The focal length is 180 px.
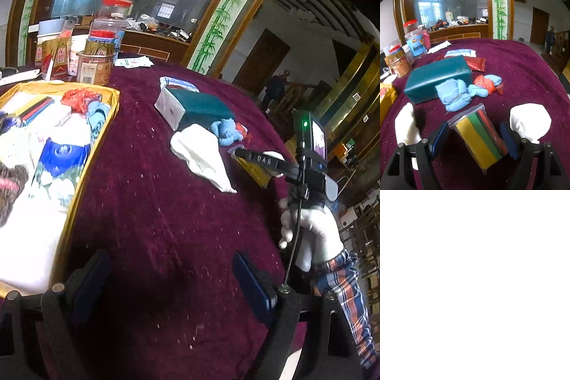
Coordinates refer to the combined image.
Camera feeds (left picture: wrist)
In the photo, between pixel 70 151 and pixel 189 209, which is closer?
pixel 70 151

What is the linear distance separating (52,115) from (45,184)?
146mm

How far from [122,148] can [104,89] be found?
12.8 cm

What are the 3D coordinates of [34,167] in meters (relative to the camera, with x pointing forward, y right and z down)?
(0.152, -0.181, -0.031)

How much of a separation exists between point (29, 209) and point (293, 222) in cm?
33.1

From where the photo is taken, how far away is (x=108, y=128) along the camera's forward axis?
242mm

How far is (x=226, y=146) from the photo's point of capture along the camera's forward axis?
360 mm

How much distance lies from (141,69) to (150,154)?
418 mm

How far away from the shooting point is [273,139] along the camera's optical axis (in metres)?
0.537

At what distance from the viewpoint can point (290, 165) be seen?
8.02 inches

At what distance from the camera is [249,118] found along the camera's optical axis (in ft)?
1.800

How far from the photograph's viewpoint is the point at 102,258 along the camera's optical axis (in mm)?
90

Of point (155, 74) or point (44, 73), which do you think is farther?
point (155, 74)

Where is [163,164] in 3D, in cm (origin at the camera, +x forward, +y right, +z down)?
(25.3, -3.7, -3.7)

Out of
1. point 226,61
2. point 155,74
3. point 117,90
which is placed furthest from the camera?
point 226,61

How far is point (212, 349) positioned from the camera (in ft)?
0.428

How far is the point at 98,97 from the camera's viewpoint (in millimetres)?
238
